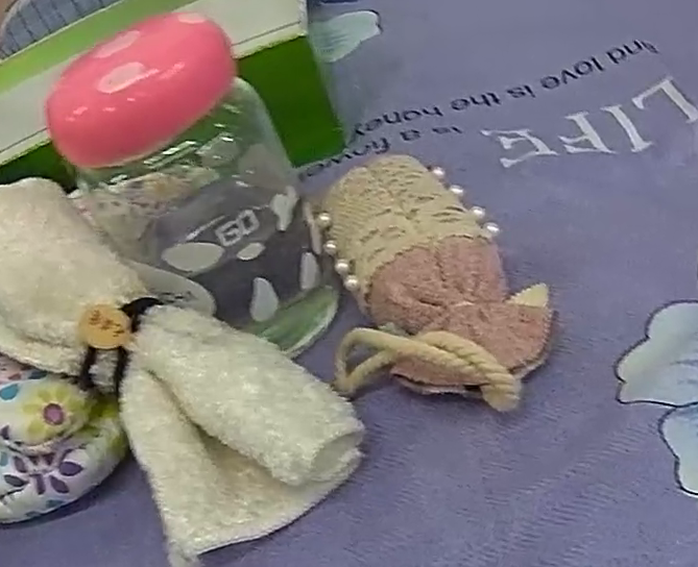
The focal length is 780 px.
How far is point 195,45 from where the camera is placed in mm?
233

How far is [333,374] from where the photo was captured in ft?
0.911

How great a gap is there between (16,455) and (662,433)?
0.205 metres

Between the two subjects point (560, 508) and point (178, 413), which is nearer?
point (560, 508)

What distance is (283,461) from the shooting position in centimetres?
20.6

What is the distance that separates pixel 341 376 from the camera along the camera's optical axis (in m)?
0.261

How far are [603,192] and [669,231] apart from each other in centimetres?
3.9

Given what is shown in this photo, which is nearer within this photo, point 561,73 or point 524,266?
point 524,266

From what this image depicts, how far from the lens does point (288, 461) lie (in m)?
0.205

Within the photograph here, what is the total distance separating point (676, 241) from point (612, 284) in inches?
1.32

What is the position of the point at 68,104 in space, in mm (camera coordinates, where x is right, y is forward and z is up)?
(-89, 231, 59)

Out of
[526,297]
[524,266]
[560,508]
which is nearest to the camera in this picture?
[560,508]

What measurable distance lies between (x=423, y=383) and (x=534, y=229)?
96 millimetres

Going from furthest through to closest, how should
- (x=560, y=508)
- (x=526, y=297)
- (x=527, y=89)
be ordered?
(x=527, y=89)
(x=526, y=297)
(x=560, y=508)

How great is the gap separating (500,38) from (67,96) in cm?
28.3

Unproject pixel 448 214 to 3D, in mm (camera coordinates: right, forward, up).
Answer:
(34, 269, 24)

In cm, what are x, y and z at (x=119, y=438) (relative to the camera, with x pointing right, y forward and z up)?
(-8.0, 25.8, -5.1)

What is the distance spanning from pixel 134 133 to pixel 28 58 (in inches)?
14.79

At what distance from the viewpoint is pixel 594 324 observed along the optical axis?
24.7cm

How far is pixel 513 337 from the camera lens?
235mm

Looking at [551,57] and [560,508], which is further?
[551,57]

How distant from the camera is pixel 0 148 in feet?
1.882

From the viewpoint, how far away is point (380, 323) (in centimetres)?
26.4
